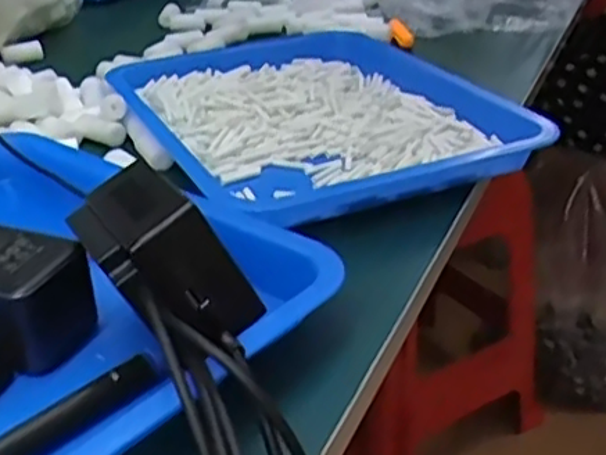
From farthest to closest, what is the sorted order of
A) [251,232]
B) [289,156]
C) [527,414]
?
1. [527,414]
2. [289,156]
3. [251,232]

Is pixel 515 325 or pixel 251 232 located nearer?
pixel 251 232

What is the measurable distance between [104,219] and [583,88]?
1.326 meters

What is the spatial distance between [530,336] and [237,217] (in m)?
1.080

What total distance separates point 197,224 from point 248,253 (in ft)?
0.339

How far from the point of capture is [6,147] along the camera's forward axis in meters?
0.561

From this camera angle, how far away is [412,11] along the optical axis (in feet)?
2.911

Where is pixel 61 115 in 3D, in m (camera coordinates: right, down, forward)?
(-0.198, -0.091, 0.648)

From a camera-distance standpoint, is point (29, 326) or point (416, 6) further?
point (416, 6)

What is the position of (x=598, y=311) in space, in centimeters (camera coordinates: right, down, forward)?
(54.9, 15.6, 149.3)

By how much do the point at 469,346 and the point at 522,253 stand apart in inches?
13.37

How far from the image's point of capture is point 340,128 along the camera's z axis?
2.014ft

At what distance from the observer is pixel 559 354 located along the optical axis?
143.9 centimetres

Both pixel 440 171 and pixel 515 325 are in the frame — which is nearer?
pixel 440 171

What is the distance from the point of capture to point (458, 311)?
1.590 metres

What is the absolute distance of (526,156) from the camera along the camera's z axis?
54.2cm

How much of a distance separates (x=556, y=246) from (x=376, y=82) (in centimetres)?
86.7

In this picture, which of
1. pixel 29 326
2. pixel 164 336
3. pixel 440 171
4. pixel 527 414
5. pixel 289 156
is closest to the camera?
pixel 164 336

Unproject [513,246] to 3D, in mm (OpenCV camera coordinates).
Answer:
(357, 32, 1356)

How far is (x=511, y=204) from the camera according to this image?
4.212ft

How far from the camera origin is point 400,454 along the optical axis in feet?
3.901

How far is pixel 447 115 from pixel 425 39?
0.313 meters

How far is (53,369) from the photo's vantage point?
15.21 inches
